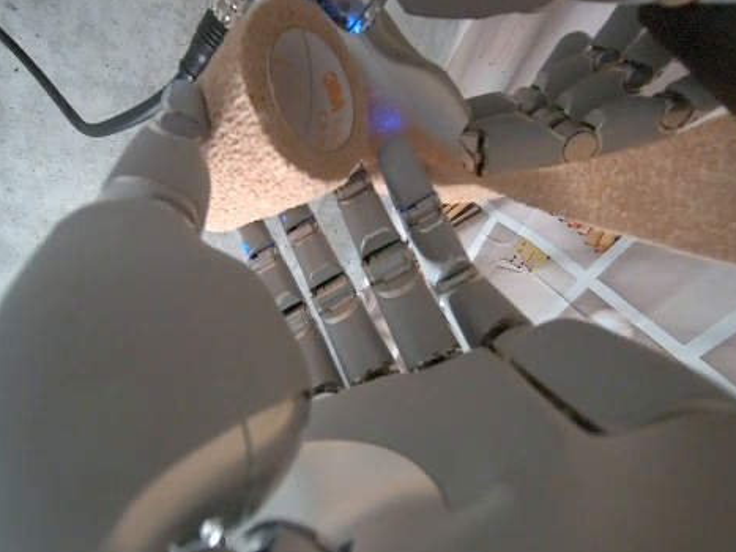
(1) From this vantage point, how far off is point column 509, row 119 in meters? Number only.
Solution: 0.166
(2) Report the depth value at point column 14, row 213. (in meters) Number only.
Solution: 0.570
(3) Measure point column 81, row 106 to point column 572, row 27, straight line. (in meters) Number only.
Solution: 0.849
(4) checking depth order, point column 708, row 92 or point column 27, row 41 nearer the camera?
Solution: point column 708, row 92
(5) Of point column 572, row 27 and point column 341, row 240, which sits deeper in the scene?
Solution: point column 341, row 240
